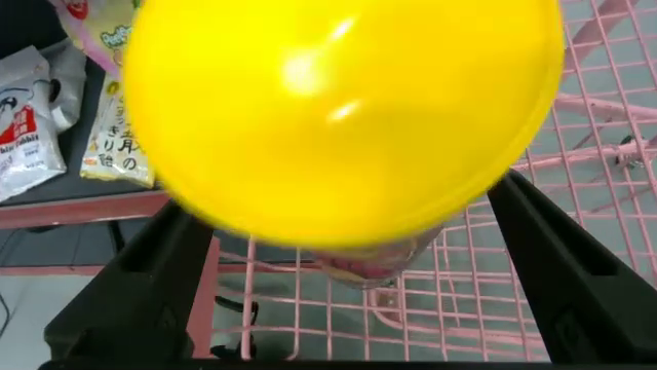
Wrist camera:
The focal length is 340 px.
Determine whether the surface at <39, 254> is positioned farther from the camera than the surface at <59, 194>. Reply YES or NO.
YES
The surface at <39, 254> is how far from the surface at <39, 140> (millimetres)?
735 mm
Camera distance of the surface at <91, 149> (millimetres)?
464 mm
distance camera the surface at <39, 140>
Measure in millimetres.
498 mm
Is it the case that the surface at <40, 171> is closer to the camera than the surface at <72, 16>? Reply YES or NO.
NO
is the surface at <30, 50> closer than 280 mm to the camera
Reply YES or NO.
NO
